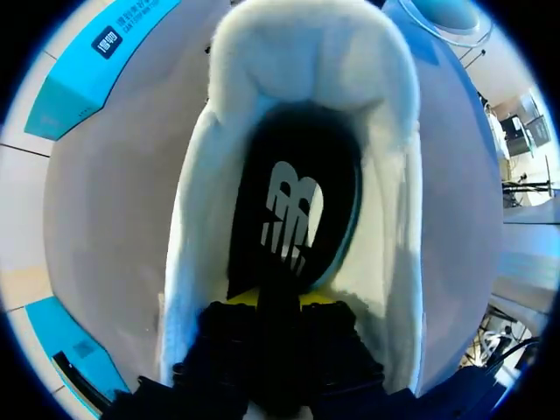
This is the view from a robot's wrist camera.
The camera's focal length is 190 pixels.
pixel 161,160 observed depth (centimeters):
13.9
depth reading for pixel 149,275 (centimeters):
13.8
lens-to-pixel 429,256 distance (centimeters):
12.8
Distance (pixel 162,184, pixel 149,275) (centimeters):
8.7
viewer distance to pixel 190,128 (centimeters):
13.9
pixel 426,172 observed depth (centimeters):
12.9
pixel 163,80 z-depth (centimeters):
14.2
